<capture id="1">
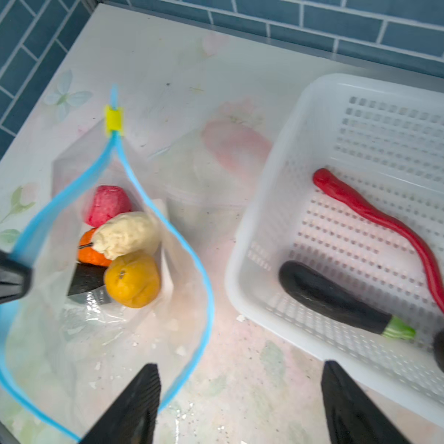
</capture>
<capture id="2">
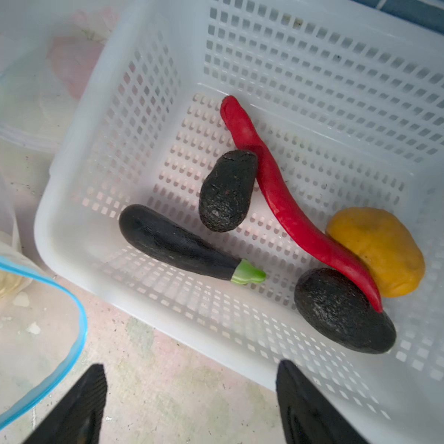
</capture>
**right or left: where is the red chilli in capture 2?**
right

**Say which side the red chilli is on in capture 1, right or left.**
right

